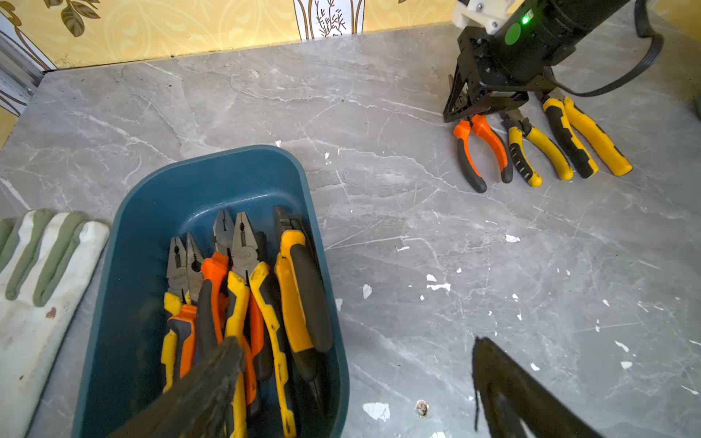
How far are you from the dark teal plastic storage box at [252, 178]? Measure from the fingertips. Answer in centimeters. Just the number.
22.0
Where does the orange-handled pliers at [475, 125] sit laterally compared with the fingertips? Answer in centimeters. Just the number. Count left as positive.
-15.8
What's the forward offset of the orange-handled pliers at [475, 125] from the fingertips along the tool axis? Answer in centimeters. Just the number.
26.4
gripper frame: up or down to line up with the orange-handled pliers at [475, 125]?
up
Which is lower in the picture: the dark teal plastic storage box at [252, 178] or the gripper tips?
the gripper tips
